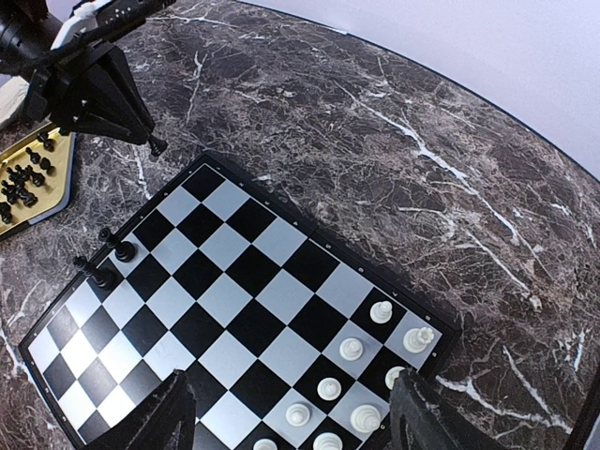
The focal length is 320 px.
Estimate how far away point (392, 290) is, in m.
0.231
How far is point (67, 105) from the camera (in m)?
0.196
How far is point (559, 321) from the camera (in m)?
0.215
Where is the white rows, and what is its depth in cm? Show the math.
Pixel: (352, 349)
Edge pixels: (339, 349), (363, 349)
Span in pixels = 363 - 339 = 24 px
Physical span ≈ 1.6 cm
Distance from the camera = focal length · physical span / span in pixels = 320 · 1.6 / 24 = 21.3 cm
